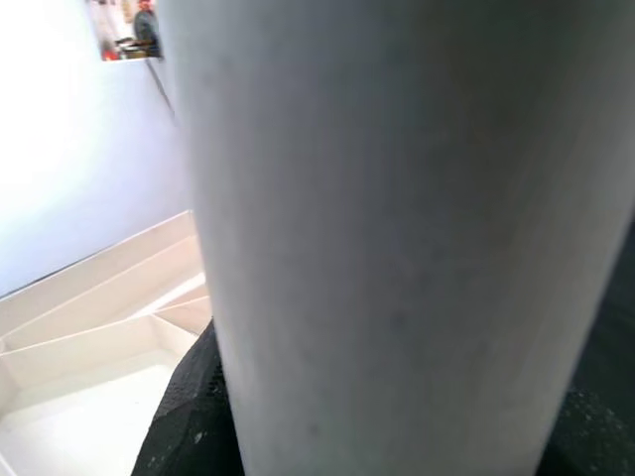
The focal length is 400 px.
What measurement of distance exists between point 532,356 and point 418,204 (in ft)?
0.102

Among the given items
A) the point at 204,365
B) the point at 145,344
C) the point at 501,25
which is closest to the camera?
the point at 501,25

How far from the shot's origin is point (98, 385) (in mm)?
277

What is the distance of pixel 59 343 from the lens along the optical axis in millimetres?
284

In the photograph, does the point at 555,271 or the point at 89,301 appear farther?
the point at 89,301

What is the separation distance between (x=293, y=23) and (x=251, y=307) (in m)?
0.041

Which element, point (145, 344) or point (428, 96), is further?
point (145, 344)

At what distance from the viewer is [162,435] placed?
6.1cm

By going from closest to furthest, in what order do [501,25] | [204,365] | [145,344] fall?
[501,25], [204,365], [145,344]

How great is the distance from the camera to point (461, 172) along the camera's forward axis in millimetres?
52

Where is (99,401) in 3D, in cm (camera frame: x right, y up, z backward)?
(-14.3, -11.0, -26.5)

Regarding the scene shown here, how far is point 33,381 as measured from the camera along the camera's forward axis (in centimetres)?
27.9

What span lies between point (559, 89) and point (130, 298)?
0.356 m

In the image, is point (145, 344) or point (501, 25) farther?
point (145, 344)

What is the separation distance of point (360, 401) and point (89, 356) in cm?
29.1

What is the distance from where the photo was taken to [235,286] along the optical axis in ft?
0.209

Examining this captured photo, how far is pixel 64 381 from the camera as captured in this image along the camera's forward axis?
11.07 inches

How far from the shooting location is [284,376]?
0.207 ft

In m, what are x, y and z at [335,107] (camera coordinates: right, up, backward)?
(0.002, 0.016, -0.052)

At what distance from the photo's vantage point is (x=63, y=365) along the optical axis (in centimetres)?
28.5

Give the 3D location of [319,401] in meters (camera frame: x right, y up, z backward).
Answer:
(0.000, -0.026, -0.063)

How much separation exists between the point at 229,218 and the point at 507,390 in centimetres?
5.0

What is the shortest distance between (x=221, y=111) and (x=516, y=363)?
57mm
